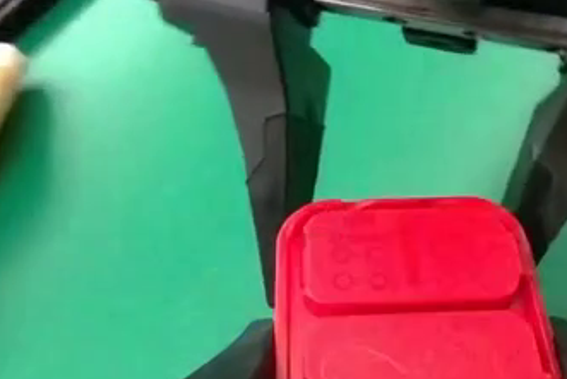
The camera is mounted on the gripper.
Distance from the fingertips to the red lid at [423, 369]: 1.7 centimeters.
